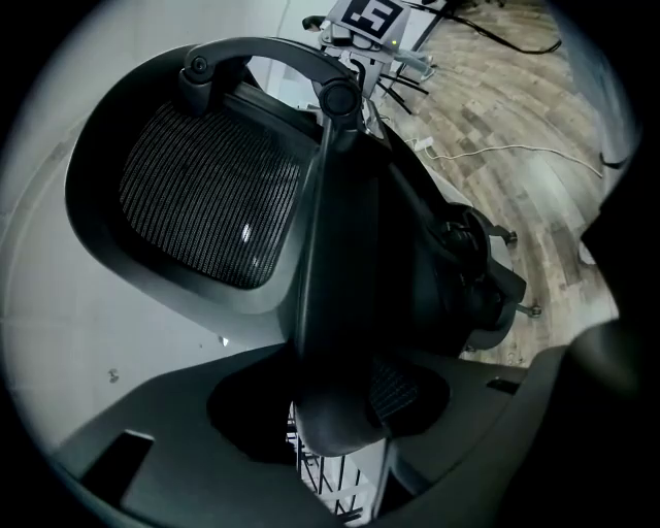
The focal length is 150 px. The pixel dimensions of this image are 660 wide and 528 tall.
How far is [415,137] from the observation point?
1.286m

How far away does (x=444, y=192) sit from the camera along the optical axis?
2.300 ft

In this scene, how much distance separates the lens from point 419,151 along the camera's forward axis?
1.228 m

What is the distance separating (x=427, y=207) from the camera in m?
0.308
